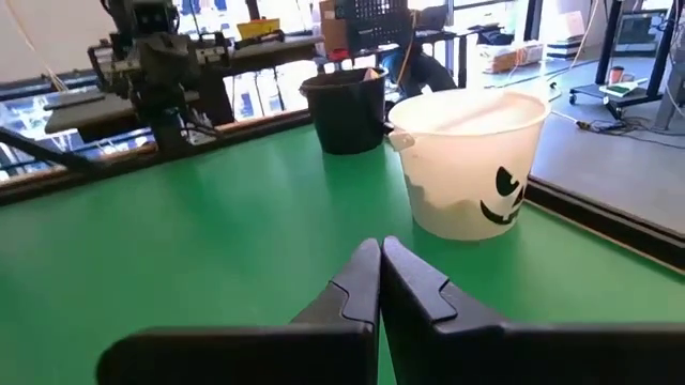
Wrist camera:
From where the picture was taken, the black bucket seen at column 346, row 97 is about 52.9 centimetres away.
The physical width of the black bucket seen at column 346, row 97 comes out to 11.8 centimetres.
